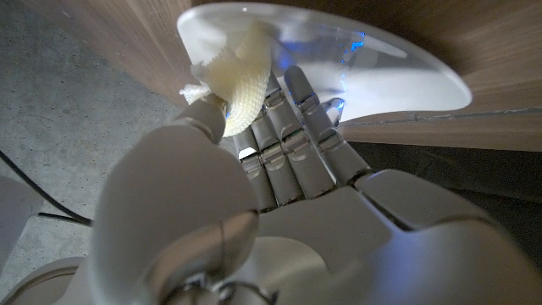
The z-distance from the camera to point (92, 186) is 26 in.
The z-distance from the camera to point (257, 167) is 5 in.
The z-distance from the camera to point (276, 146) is 4 in.
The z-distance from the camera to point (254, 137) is 5 in.
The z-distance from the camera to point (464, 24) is 4 in.
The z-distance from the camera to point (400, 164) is 23 in.
